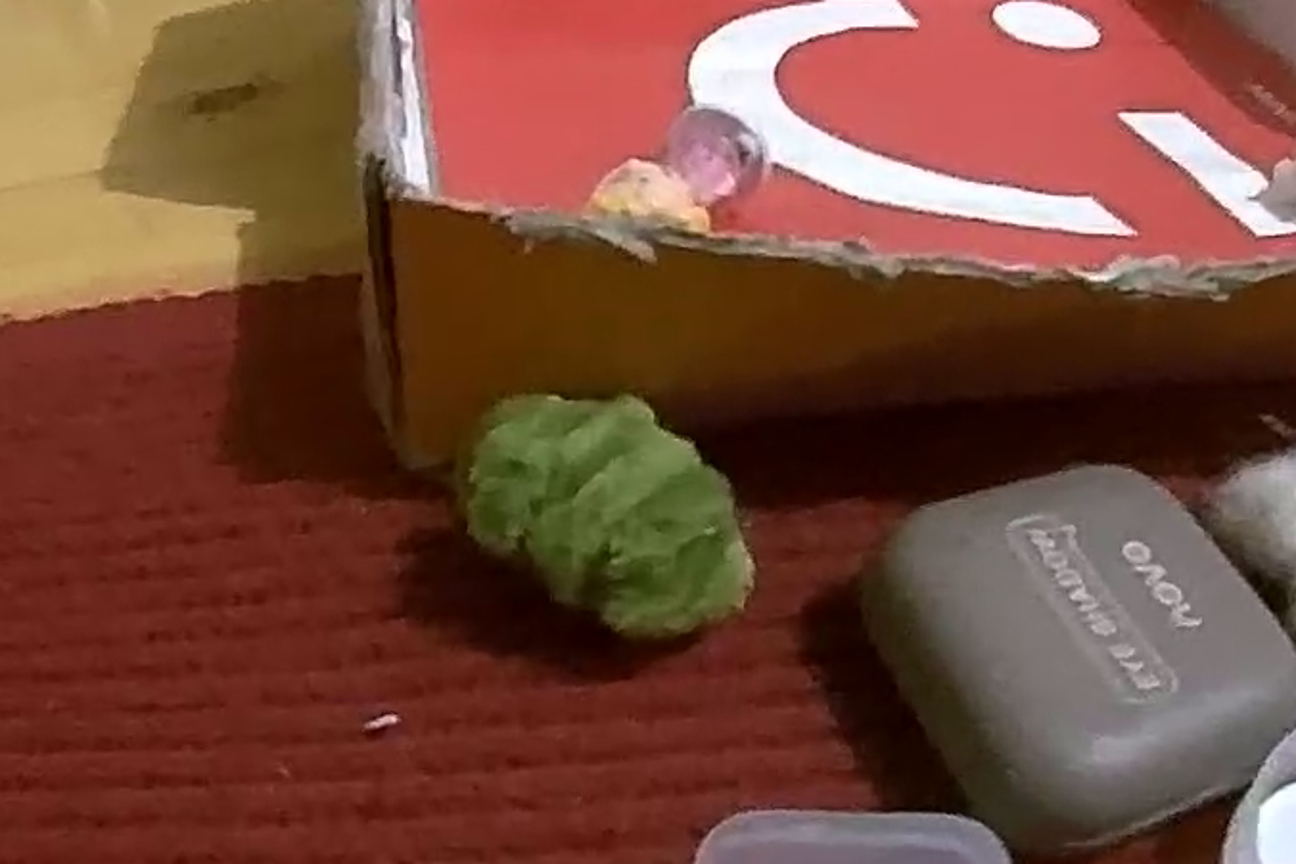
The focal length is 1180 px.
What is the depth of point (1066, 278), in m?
0.14
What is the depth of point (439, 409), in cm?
15.8
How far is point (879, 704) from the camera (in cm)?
14.7
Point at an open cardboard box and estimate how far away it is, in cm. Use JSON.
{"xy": [957, 322], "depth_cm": 14.8}
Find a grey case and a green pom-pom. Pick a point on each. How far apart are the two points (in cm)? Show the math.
Grey case: pixel (1082, 648), depth ~ 13.2 cm
Green pom-pom: pixel (602, 514), depth ~ 13.4 cm
Difference across the image ~ 5.8 cm
Depth difference = 13.4 - 13.2 = 0.2 cm
Total distance = sqrt(difference across the image**2 + depth difference**2) = sqrt(5.8**2 + 0.2**2) = 5.8 cm
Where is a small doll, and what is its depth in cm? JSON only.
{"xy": [679, 179], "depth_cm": 18.5}
